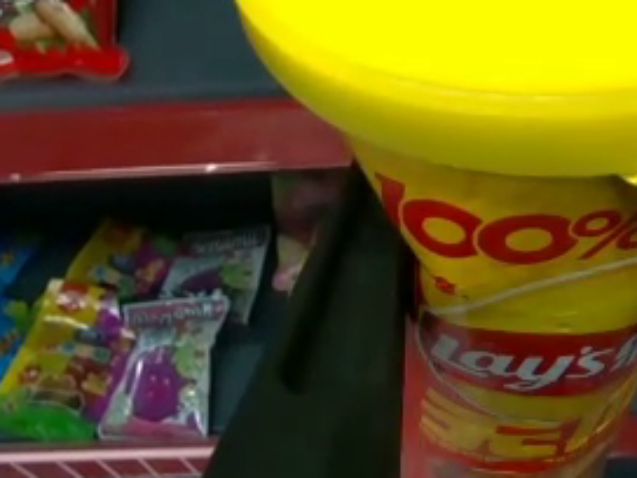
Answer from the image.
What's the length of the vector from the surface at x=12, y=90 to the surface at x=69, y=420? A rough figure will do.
42 centimetres
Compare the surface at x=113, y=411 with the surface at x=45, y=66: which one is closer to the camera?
the surface at x=45, y=66
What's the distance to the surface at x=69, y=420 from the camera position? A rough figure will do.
80 centimetres
